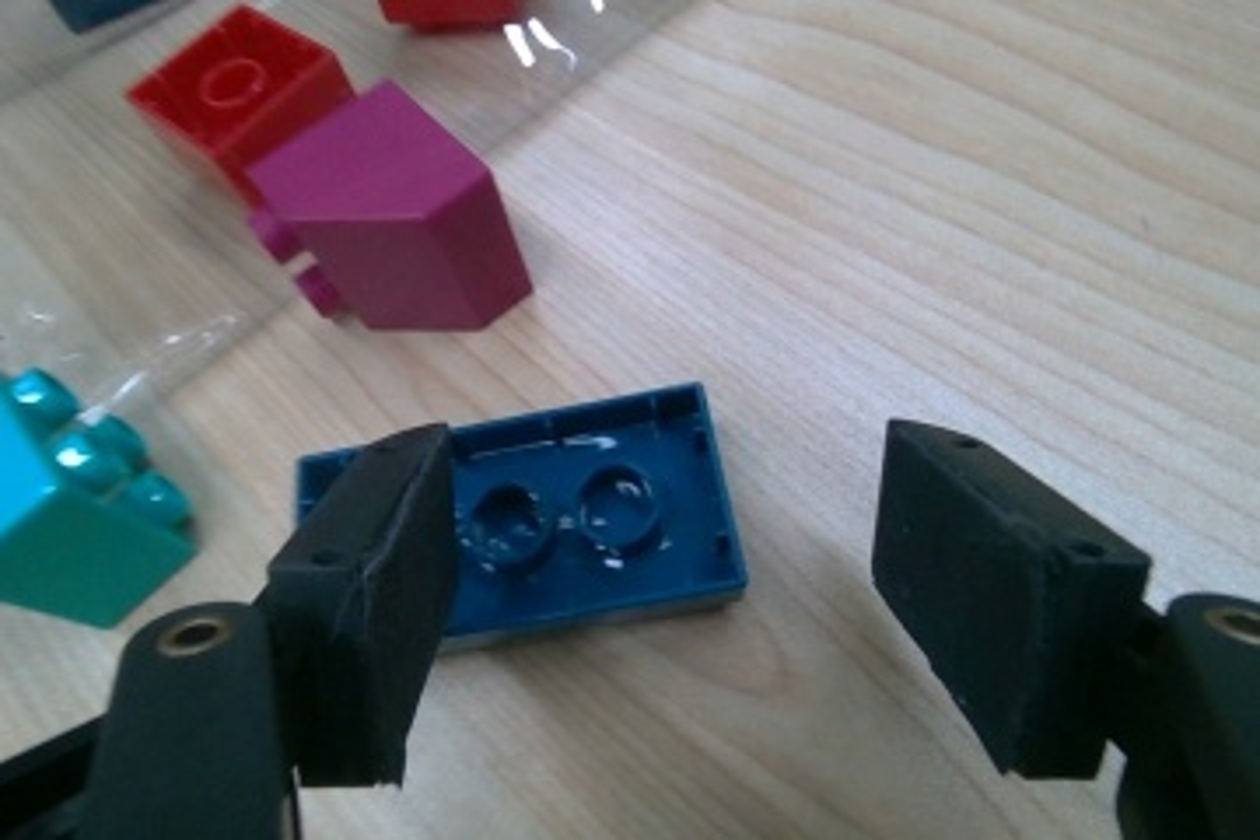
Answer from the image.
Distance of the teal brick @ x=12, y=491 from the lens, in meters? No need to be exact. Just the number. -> 0.10
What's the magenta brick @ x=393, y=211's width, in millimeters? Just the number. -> 43
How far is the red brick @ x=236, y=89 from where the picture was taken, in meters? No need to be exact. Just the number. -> 0.15
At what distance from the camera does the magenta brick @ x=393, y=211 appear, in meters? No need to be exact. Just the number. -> 0.12
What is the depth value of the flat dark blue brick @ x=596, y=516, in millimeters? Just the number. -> 118
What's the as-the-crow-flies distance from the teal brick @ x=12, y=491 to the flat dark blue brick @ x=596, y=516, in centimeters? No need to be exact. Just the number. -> 8
